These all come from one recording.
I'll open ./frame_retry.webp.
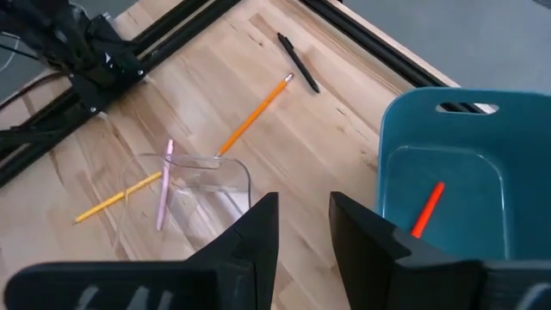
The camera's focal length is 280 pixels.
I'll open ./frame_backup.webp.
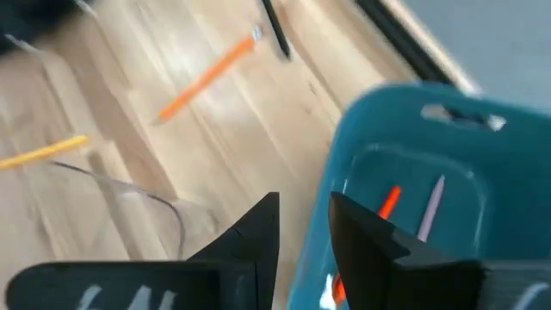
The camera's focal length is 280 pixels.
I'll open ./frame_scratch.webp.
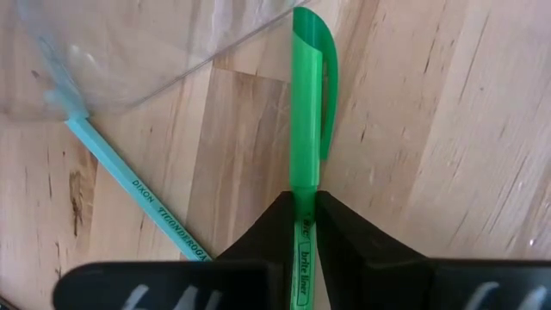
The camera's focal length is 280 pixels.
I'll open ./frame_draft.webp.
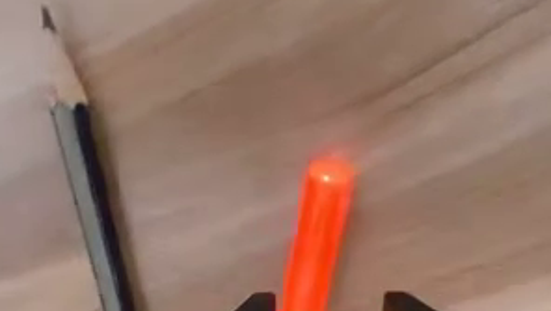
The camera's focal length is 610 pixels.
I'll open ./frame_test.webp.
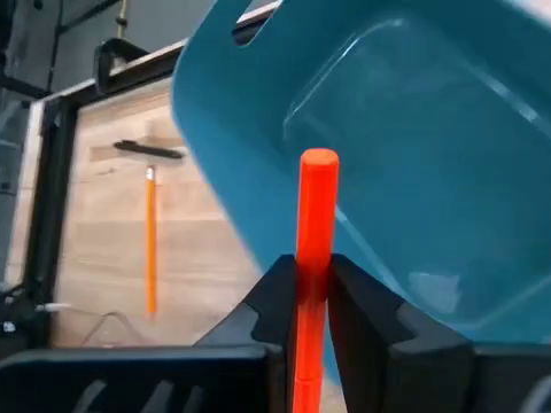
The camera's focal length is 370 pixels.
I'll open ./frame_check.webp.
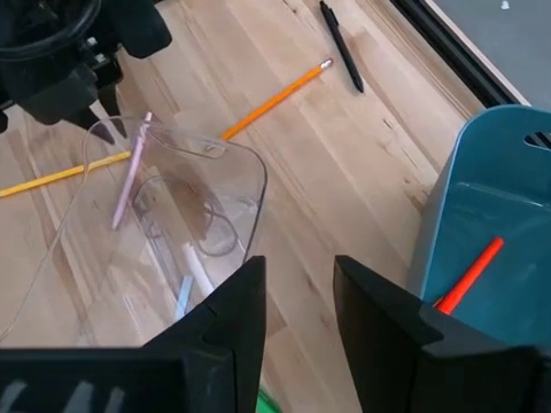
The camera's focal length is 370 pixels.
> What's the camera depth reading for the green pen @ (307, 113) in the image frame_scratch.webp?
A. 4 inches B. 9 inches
A.
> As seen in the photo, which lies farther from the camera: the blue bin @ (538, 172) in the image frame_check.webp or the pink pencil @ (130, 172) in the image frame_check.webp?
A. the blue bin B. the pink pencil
B.
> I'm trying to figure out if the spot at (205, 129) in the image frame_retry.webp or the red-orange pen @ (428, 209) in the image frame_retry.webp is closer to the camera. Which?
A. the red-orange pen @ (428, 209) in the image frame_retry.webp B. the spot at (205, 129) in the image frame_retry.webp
A.
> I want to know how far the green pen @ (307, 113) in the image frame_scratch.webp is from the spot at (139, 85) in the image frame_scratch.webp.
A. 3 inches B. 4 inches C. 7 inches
A.
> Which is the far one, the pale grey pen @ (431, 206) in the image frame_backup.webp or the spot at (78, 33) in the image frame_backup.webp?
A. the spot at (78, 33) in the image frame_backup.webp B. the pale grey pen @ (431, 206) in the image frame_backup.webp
A.
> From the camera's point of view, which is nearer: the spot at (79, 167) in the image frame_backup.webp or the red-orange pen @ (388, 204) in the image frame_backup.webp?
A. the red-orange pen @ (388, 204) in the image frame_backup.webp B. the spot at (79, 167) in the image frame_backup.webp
A.
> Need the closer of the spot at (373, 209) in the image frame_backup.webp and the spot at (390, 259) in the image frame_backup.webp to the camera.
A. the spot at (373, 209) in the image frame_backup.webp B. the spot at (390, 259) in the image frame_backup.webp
B.
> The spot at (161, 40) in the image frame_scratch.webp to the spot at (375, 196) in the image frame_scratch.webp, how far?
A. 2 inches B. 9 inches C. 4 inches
C.
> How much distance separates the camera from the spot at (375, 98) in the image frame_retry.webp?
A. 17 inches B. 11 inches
A.
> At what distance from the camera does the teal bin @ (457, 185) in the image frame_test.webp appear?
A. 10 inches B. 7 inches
A.
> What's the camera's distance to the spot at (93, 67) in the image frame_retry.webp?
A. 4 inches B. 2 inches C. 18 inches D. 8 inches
C.
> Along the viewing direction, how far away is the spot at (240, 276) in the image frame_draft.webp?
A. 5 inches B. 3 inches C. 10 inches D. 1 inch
A.
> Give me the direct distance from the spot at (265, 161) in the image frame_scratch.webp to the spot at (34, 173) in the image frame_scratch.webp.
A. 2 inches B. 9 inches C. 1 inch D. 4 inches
D.
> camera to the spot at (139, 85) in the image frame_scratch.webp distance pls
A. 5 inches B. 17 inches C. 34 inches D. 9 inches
A.
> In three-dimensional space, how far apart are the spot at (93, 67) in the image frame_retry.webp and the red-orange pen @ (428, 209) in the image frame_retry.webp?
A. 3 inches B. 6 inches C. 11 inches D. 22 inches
D.
